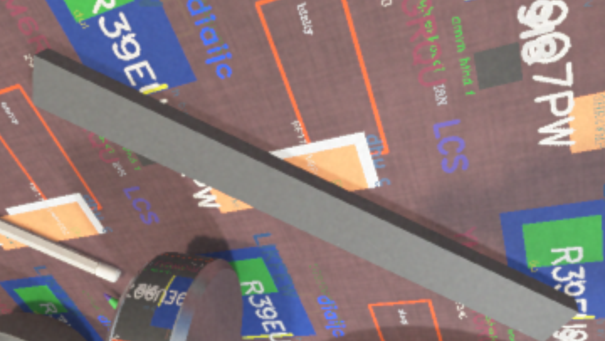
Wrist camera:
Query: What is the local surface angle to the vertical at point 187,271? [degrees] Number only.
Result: 11
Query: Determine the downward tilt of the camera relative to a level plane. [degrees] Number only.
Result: 56
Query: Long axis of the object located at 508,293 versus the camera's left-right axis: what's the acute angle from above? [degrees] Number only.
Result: 21
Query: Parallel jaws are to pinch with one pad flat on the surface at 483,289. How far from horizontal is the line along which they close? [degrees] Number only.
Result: 90
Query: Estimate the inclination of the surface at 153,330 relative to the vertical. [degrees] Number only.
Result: 32
